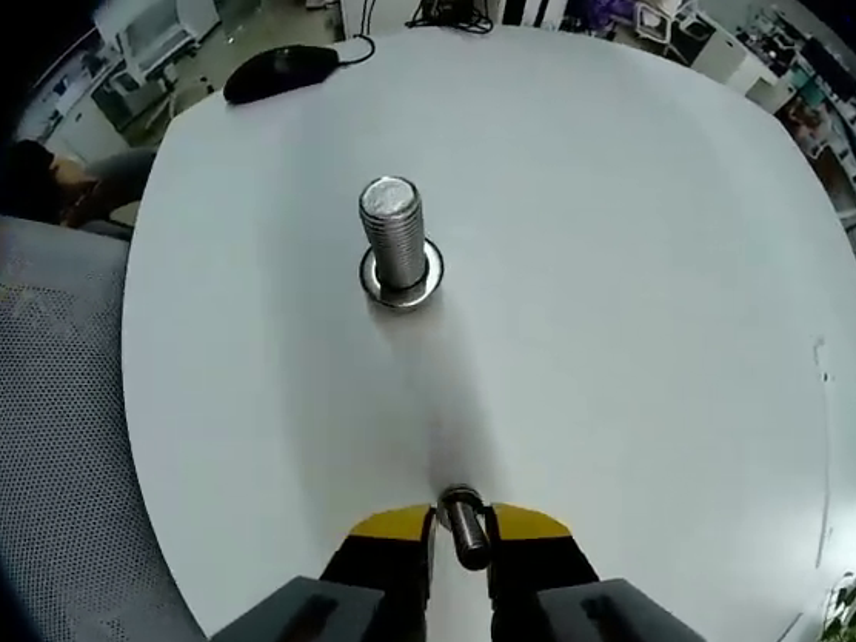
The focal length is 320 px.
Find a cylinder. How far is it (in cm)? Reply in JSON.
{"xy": [391, 219], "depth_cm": 8.6}
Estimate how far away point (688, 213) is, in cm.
16.6
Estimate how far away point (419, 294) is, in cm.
13.3
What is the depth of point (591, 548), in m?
0.13
